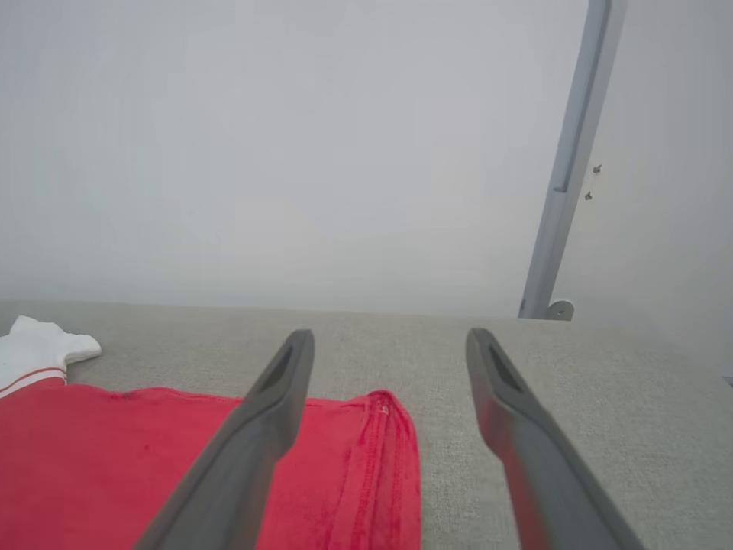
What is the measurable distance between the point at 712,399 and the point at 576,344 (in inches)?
4.45

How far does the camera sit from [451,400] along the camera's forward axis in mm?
297

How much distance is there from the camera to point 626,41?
0.450 meters

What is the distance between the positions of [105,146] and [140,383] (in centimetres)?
37.6

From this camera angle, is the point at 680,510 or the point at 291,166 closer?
the point at 680,510

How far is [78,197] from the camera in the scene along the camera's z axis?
1.847 feet

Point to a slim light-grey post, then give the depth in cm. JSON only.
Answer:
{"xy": [569, 153], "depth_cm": 50.4}

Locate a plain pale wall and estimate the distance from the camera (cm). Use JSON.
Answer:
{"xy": [199, 153], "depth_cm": 52.0}

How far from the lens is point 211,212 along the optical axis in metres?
0.563

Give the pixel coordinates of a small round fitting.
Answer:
(559, 311)

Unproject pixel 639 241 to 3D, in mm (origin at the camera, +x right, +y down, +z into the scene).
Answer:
(440, -53, 580)

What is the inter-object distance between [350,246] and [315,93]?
0.216 metres

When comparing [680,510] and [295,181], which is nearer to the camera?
[680,510]

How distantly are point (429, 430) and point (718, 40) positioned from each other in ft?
1.998

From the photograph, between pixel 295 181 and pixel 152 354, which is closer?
pixel 152 354

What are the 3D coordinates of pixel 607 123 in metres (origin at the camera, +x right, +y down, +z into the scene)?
(0.333, -0.209, 0.497)

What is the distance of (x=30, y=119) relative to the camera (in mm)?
508

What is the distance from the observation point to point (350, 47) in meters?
0.448

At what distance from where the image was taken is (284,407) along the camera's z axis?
83 mm

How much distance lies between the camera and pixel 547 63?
1.459 ft
